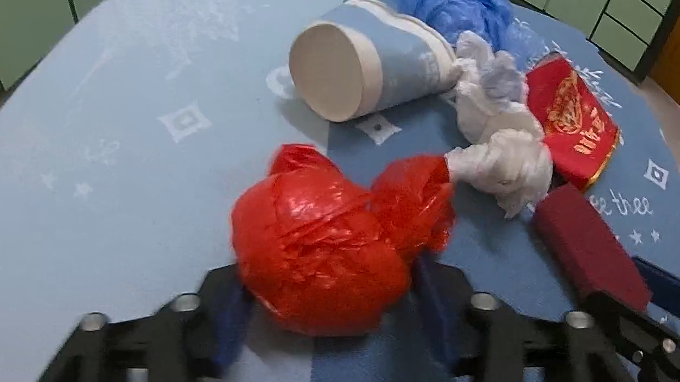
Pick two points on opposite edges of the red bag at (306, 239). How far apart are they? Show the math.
Real size: about 5.5 cm
Endpoints: (232, 233), (419, 250)
Size in the image = sqrt((419 - 232)^2 + (250 - 233)^2) = 188 px
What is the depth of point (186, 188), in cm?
13.8
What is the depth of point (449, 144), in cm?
17.3
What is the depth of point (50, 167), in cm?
13.2
